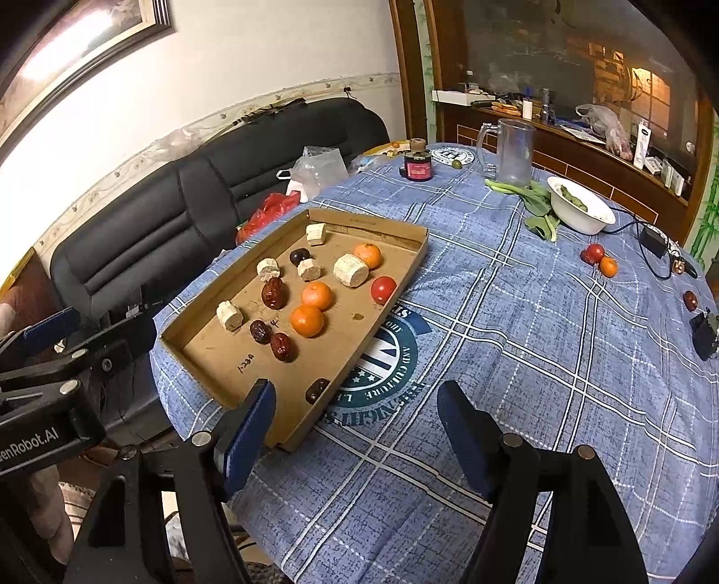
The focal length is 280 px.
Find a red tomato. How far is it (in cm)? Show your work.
Position in the image: (383, 286)
Edge pixels: (373, 300), (389, 277)
Apparent size = √((389 - 373)² + (300 - 277)²) = 28 px
Actual size ≈ 3.1 cm
Depth = focal length × actual size / apparent size = 280 × 3.1 / 28 = 31.0 cm
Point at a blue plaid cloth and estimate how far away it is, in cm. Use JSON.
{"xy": [573, 356], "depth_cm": 22.9}
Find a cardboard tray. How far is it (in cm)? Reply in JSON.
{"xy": [225, 361], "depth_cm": 27.5}
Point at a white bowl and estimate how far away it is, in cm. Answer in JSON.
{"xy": [585, 222], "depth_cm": 32.6}
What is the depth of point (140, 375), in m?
0.726
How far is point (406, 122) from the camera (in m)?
1.329
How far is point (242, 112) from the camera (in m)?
1.012
